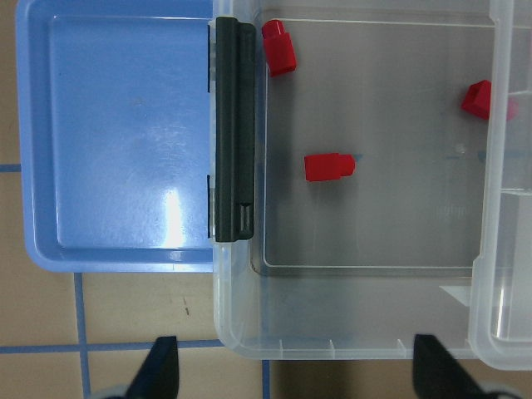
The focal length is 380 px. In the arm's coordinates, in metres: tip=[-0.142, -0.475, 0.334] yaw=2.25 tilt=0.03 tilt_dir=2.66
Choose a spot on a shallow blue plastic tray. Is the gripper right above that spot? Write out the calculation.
Shallow blue plastic tray: at (125, 140)
Where the gripper would land: (271, 221)
Offset right in the image: about -0.180 m
Offset up in the image: about 0.104 m
Image right, in the arm's axes = (cos(yaw), sin(yaw)) = (cos(2.25), sin(2.25)) = (-0.628, 0.778)
Image up, in the arm's axes = (-sin(yaw), cos(yaw)) = (-0.778, -0.628)
Move = offset right * image right + offset up * image up = -0.180 * (-0.628, 0.778) + 0.104 * (-0.778, -0.628) = (0.032, -0.205) m
Target = tip + move = (-0.142, -0.475) + (0.032, -0.205) = (-0.110, -0.680) m
Distance to move = sqrt(0.032^2 + (-0.205)^2) = 0.207 m
Lined up (within 0.02 m)? 0.207 >= 0.02, so no
